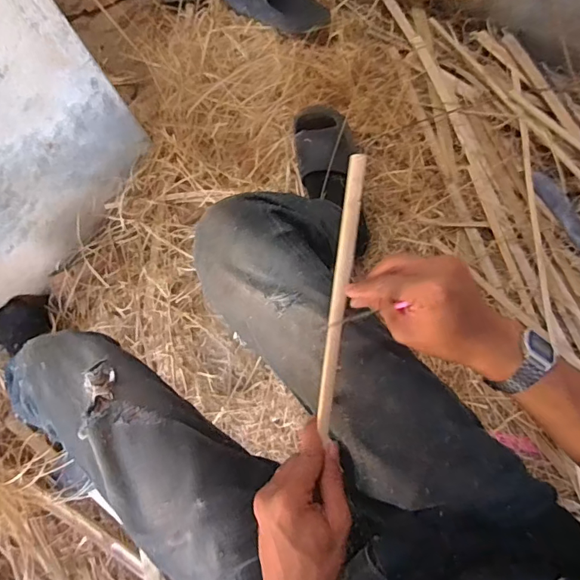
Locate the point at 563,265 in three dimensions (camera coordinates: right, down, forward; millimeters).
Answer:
(516, -46, 854)

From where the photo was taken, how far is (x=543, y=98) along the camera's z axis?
91.0 centimetres

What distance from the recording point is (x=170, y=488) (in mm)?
479

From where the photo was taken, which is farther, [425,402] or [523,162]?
[523,162]

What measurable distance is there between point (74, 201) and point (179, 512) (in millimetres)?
648

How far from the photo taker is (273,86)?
1.005 metres

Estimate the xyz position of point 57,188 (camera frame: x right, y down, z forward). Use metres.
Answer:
(-0.421, -0.185, 0.841)

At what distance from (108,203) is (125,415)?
1.931 ft

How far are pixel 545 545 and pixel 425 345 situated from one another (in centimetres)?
22.4

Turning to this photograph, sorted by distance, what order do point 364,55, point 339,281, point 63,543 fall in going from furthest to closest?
point 364,55
point 63,543
point 339,281

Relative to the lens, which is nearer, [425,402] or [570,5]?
[425,402]

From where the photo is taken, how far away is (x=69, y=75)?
72.3cm

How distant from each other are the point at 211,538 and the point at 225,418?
41.9 centimetres

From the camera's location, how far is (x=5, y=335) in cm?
93.8

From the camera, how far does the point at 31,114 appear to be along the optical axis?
0.718m

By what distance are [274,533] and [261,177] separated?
741mm

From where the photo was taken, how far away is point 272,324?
1.463 feet

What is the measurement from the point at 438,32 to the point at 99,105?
720 mm

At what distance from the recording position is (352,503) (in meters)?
0.510

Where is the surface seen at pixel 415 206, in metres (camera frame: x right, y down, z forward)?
(0.246, -0.164, 0.895)

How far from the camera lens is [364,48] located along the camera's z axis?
3.285 feet

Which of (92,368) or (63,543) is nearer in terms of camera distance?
(92,368)

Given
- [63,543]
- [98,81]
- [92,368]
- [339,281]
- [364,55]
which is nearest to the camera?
[339,281]
